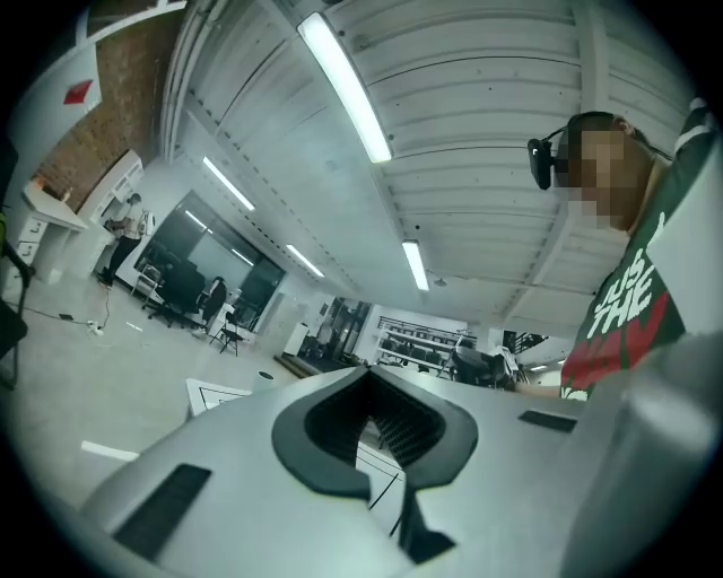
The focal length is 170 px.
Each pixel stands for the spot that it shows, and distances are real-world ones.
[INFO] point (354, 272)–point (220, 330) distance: 3359 millimetres
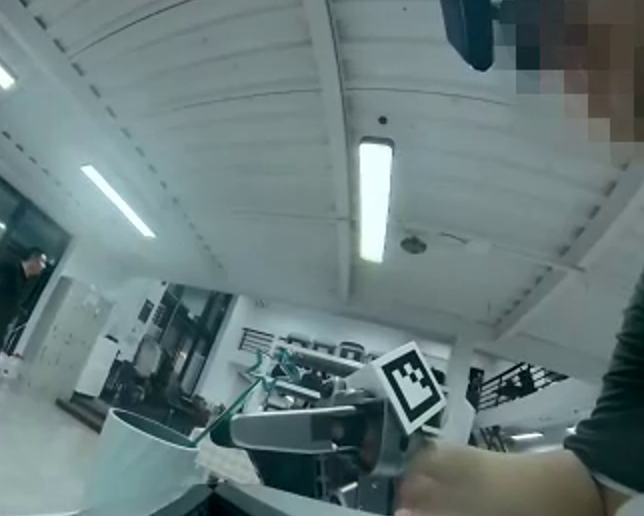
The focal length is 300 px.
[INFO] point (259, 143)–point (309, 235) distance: 1204 millimetres
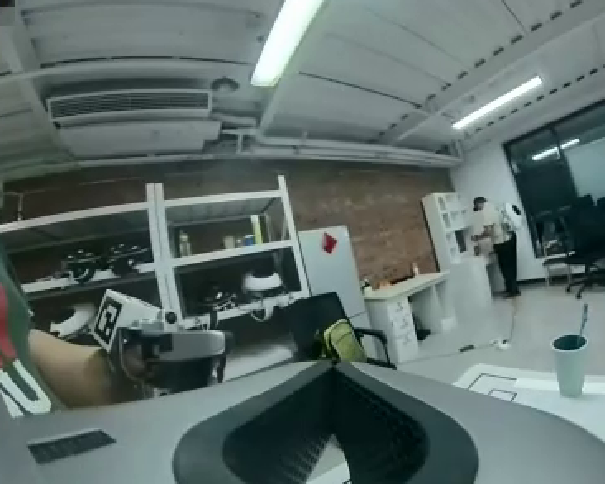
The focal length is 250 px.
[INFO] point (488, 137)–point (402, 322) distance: 3846 millimetres
